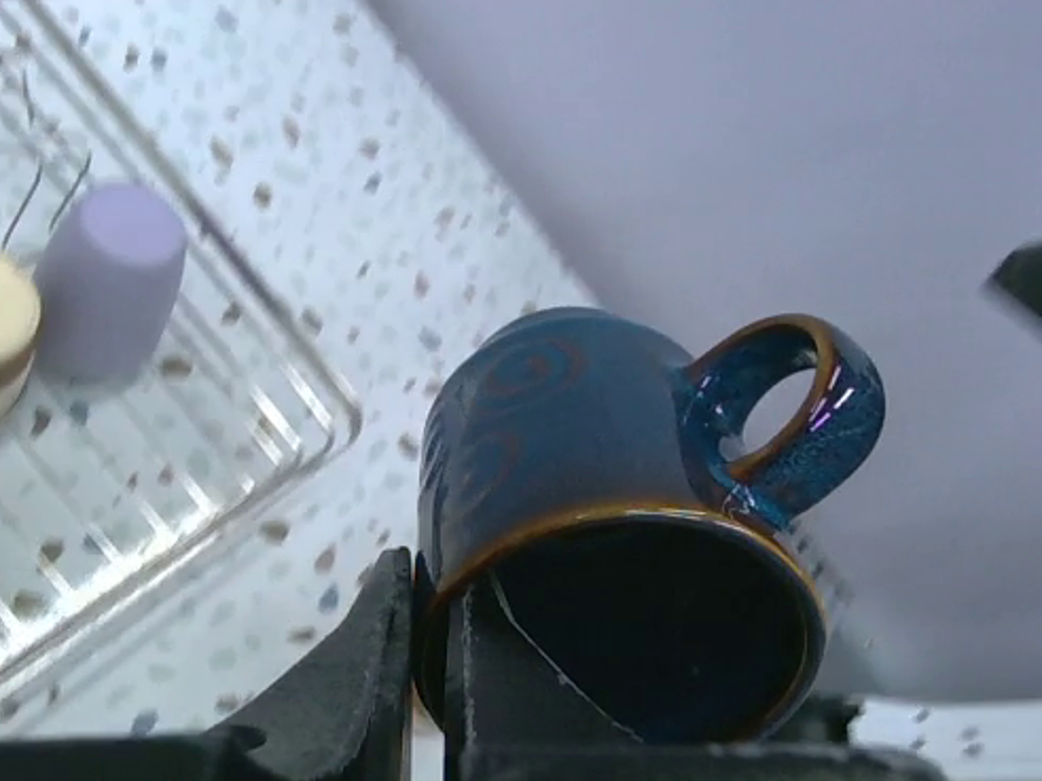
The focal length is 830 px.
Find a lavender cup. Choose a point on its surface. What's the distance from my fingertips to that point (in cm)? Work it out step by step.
Where the fingertips would meet: at (444, 562), depth: about 14.8 cm
Lavender cup: at (111, 269), depth: about 40.9 cm
Ahead = object depth - fingertip depth = 40.9 - 14.8 = 26.1 cm
Right of the fingertips: about -18.1 cm
Down from the fingertips: about -10.2 cm
Straight-line distance = sqrt(ahead^2 + right^2 + down^2) = sqrt(26.1^2 + (-18.1)^2 + (-10.2)^2) = 33.4 cm
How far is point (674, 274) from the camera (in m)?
0.794
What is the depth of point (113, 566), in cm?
47.4
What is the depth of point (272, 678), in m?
0.498
